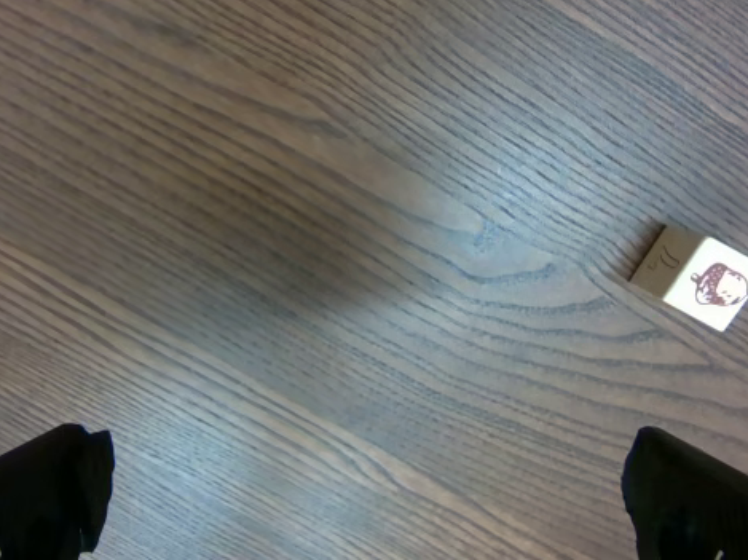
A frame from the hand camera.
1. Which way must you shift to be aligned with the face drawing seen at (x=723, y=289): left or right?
My answer: right.
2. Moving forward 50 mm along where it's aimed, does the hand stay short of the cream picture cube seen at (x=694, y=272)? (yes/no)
yes
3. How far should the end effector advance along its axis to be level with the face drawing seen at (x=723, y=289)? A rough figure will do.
112 mm more.
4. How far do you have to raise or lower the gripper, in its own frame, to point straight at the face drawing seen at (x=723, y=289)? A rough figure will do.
Go 24 mm down.
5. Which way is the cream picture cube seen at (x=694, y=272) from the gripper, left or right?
Pretty sure it's right.
